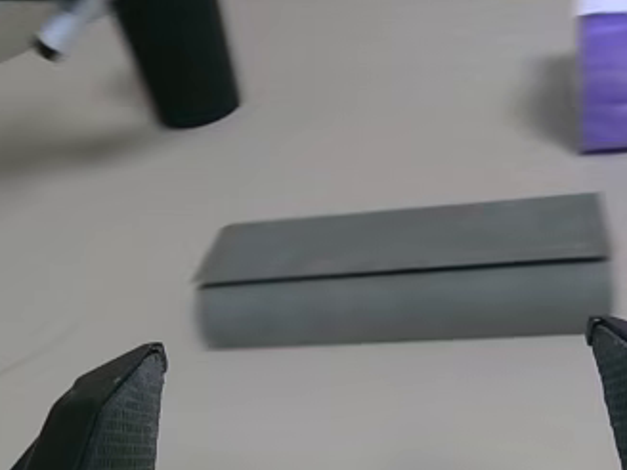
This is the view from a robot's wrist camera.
[request] How far would I have to move to get from the point at 209,117 to the point at 268,35 in a straight line? In centimeters, please.
[reply] The real-world distance between the point at 209,117 and the point at 268,35 is approximately 16.3 cm.
[request] the depth at the point at 260,67? In centimeters, please.
[reply] The distance from the camera to the point at 260,67 is 56.9 cm.
[request] Is the distance from the camera to the point at 268,35 smaller than the distance from the camera to the point at 209,117?
[reply] No
[request] What's the camera's distance to the point at 322,73? In centimeters, please.
[reply] By my estimate, the point at 322,73 is 53.7 cm from the camera.
[request] Say the depth of the point at 325,232. In centimeters, please.
[reply] The camera sees the point at 325,232 at a depth of 29.7 cm.
[request] Looking at this photo, what's the depth of the point at 455,65? In centimeters, please.
[reply] The distance between the lens and the point at 455,65 is 50.1 cm.
